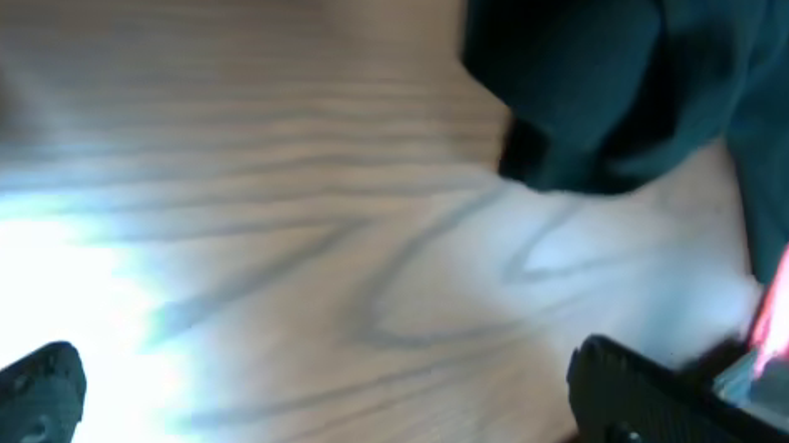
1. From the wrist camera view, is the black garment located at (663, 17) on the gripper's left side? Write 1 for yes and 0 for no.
0
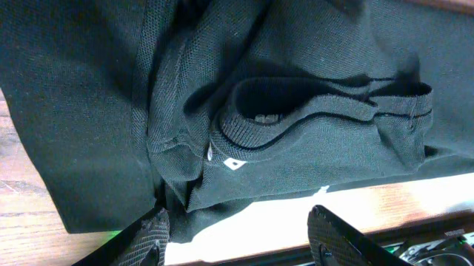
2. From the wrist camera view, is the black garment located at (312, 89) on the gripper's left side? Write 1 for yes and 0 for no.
0
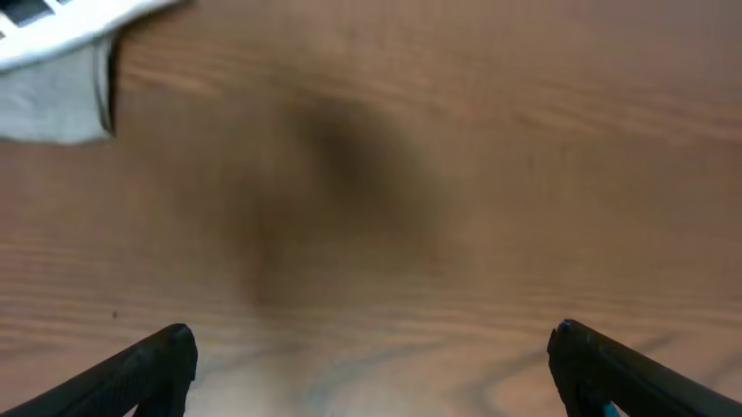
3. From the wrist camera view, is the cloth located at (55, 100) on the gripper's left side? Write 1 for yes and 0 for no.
1
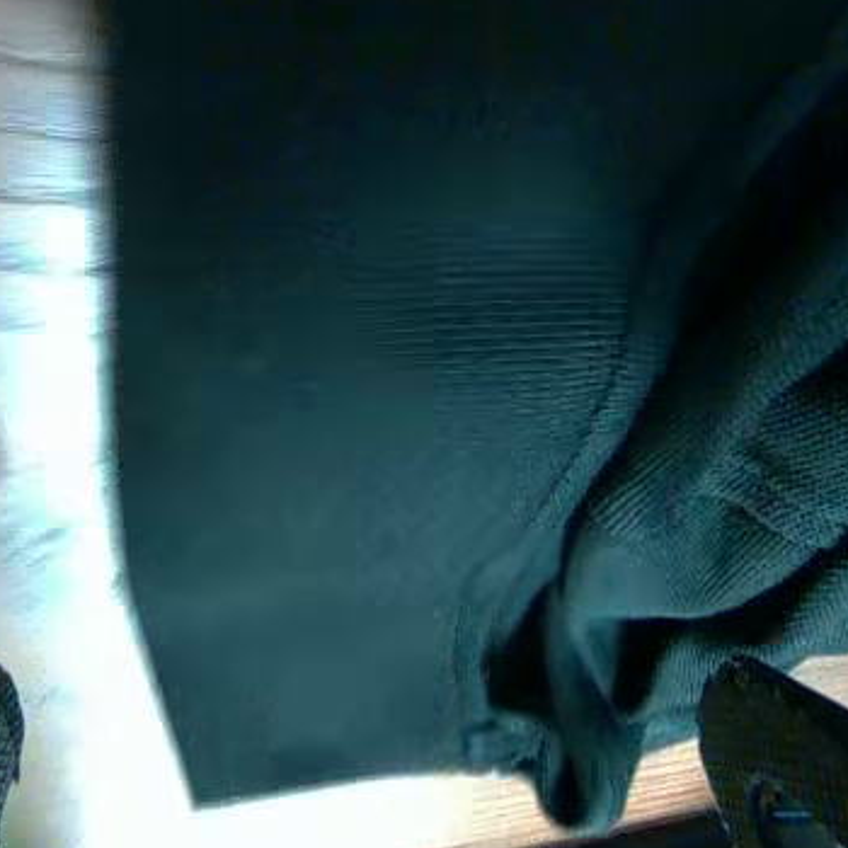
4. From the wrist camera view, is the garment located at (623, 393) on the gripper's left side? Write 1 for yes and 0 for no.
0
